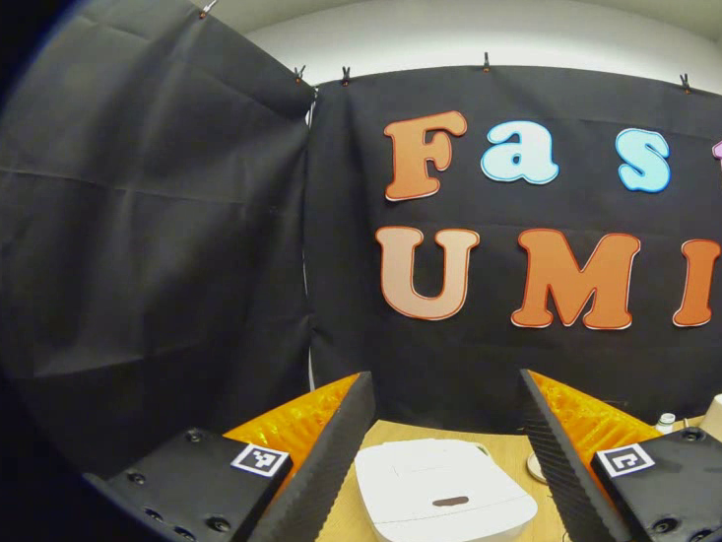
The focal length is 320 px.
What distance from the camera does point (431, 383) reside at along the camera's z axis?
35.51 inches

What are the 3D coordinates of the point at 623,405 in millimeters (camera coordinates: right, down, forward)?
(723, 493, 612)

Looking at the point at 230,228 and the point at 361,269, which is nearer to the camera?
the point at 230,228

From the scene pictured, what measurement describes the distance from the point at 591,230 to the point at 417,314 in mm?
578

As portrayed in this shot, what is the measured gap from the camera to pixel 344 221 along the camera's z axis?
1038 millimetres

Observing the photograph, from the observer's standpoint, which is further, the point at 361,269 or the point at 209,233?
the point at 361,269

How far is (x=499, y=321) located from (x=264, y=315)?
27.42 inches

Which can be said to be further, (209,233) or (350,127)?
(350,127)

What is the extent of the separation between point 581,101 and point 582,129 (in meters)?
0.13

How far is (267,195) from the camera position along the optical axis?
95.3 cm

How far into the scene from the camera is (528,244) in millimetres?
757

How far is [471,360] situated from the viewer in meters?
0.84

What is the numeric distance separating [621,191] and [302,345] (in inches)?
45.94

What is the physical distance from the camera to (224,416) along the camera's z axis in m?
0.76

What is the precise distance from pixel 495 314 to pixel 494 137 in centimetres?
60.4

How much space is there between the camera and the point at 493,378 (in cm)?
80.4

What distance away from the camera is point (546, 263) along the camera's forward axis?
0.74m

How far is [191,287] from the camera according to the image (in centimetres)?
71.6

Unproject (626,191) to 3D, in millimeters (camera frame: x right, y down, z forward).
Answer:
(736, -249, 625)

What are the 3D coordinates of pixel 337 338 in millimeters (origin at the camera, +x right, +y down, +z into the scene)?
(-89, 260, 1060)

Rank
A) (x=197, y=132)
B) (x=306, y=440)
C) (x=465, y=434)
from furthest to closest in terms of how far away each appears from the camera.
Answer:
(x=465, y=434) → (x=197, y=132) → (x=306, y=440)

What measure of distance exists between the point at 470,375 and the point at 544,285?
14.55 inches

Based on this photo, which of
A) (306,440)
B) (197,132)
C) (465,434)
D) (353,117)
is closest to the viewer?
(306,440)
